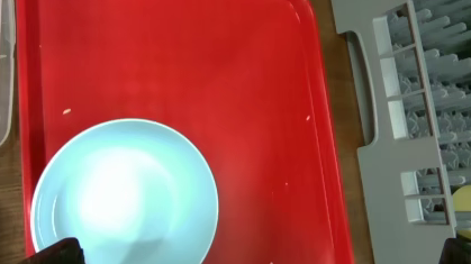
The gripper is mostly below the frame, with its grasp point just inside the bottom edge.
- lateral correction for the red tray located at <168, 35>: Left.
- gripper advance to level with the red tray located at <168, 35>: 26 centimeters.
